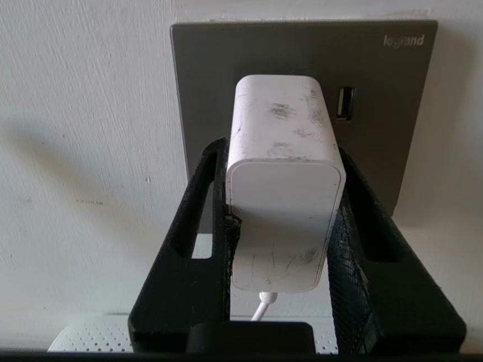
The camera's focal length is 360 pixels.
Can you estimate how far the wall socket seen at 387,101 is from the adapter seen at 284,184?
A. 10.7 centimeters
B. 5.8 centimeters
B
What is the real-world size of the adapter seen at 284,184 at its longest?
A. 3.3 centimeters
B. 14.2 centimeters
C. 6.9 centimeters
C
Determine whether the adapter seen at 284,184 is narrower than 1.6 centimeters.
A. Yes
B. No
B
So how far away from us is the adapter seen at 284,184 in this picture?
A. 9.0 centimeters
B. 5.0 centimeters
A
